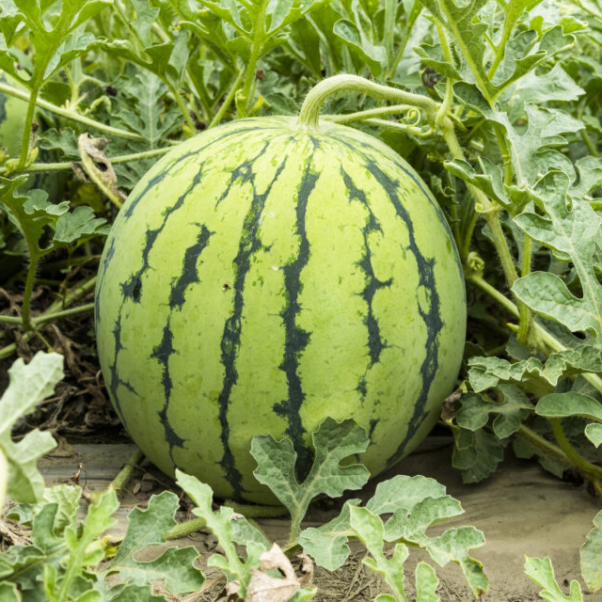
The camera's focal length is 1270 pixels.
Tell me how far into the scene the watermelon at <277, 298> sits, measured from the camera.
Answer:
About 82.5 centimeters.
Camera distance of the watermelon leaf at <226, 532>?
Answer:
About 73.6 centimeters.
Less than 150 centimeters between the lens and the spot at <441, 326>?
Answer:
Yes.
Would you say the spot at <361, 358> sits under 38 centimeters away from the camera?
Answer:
No.
